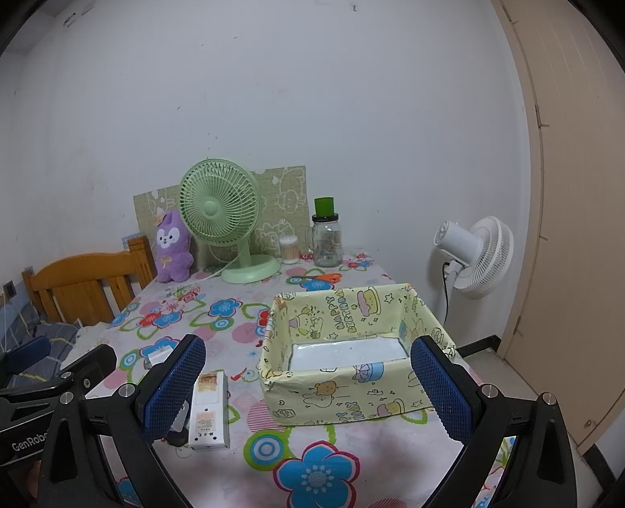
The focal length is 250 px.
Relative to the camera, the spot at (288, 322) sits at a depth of 34 centimeters.
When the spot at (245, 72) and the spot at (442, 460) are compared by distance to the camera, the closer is the spot at (442, 460).
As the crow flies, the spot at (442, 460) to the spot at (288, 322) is 27 centimeters.
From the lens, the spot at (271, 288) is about 59 centimeters away.
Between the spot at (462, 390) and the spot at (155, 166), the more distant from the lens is the spot at (155, 166).
